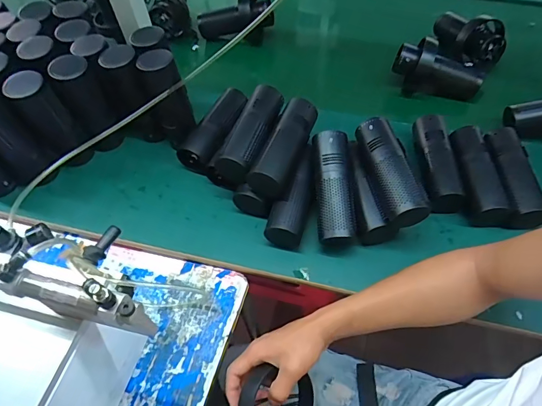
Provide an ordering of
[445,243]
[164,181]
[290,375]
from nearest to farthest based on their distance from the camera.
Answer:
[290,375], [445,243], [164,181]

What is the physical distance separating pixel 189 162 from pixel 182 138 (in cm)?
6.2

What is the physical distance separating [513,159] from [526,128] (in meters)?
0.11

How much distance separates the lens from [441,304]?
0.47 metres

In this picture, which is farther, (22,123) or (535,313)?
(22,123)

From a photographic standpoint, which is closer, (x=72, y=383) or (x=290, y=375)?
(x=72, y=383)

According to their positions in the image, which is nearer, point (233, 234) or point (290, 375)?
point (290, 375)

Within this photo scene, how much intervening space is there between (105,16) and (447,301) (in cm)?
83.2

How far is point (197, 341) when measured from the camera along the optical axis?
0.53 meters

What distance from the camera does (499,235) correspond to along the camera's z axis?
57.3cm

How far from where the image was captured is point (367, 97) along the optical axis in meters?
0.83

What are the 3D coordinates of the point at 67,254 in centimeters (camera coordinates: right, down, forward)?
(-31.3, 7.9, 62.3)

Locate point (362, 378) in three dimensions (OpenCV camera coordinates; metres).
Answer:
(0.133, 0.253, 0.559)

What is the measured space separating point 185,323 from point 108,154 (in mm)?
340

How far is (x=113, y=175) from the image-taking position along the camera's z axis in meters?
0.68

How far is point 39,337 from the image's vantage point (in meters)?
0.38

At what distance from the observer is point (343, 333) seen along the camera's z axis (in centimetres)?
47.0

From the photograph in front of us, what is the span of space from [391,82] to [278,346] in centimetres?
56.6

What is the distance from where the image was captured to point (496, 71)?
0.83 metres

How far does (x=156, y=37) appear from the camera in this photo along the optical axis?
0.65 metres

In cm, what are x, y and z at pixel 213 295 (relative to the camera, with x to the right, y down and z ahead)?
(-8.2, 13.1, 56.4)

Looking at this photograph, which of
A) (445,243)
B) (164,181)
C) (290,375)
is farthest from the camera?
(164,181)

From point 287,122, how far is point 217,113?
0.465ft
